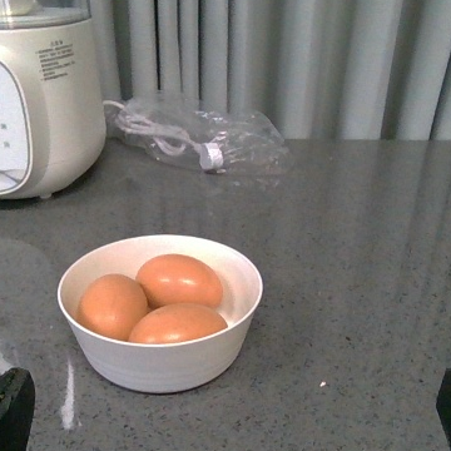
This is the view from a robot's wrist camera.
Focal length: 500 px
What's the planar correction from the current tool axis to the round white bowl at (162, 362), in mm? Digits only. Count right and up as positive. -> [-21, -98]
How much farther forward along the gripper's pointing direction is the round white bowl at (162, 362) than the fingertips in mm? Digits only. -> 121
